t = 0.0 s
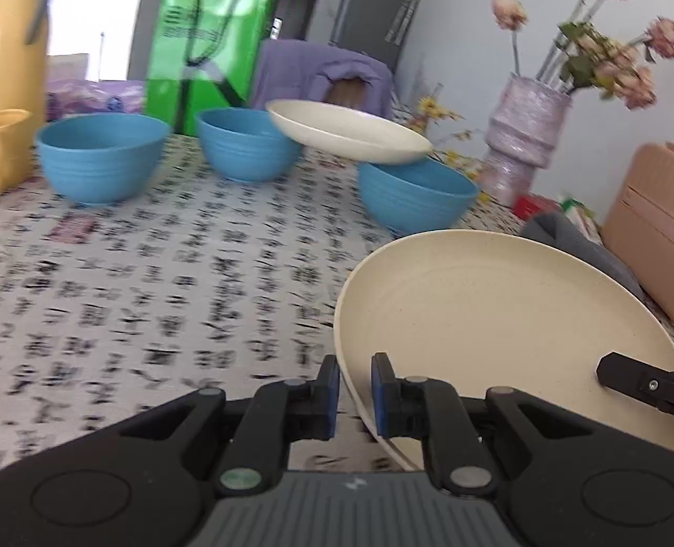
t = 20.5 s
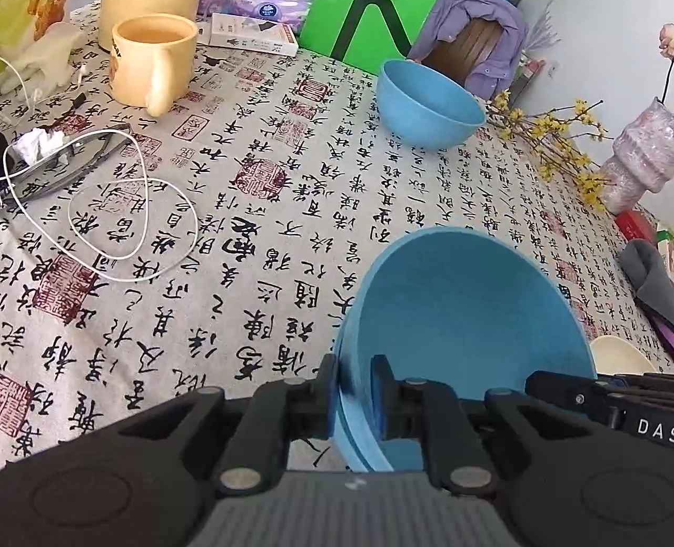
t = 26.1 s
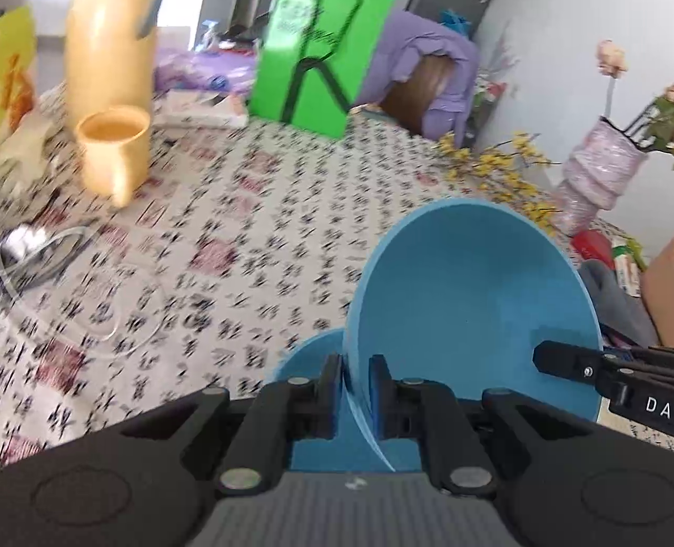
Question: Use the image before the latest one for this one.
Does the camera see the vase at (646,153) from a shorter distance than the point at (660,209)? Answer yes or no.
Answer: Yes

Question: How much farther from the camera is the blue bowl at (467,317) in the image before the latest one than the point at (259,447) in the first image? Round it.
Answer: 14 centimetres

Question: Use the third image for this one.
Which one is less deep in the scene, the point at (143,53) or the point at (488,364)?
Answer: The point at (488,364)

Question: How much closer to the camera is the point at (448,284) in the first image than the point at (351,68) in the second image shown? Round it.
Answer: 33 centimetres

